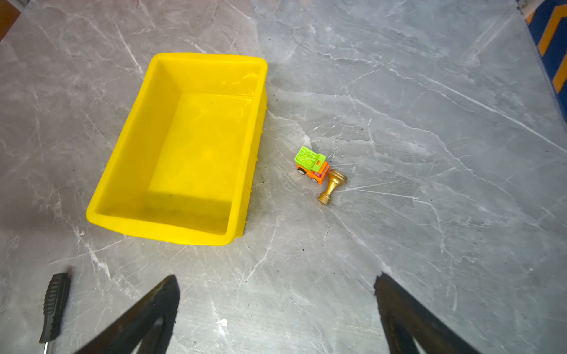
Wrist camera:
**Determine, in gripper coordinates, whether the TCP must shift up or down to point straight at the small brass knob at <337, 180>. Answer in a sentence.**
In gripper coordinates, pointing straight at the small brass knob at <337, 180> requires the gripper to move down.

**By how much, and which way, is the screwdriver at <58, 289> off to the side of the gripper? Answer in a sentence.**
I'd say 29.6 cm left.

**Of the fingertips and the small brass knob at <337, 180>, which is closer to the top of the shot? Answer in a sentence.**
The small brass knob at <337, 180> is closer to the top edge than the fingertips.

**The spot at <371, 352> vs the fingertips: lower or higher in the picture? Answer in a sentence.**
The spot at <371, 352> is lower in the picture.

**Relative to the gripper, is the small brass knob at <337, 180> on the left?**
Nope

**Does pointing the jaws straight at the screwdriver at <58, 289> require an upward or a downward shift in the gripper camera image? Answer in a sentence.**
It has to go down to point at the screwdriver at <58, 289>.

